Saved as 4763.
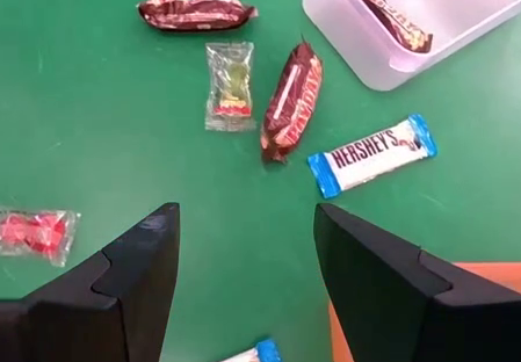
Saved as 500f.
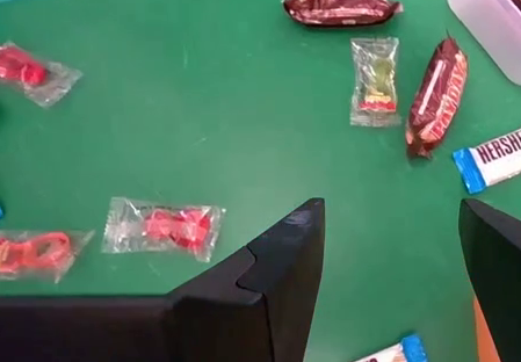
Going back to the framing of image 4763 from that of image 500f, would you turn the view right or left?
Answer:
Right
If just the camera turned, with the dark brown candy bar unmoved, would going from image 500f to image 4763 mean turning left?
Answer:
No
